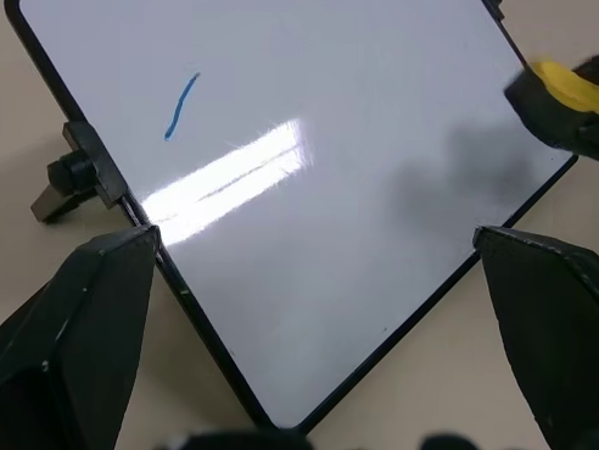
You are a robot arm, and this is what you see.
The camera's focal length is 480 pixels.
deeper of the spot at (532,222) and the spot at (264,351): spot at (532,222)
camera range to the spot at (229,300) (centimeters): 18.2
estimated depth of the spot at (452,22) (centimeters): 31.0
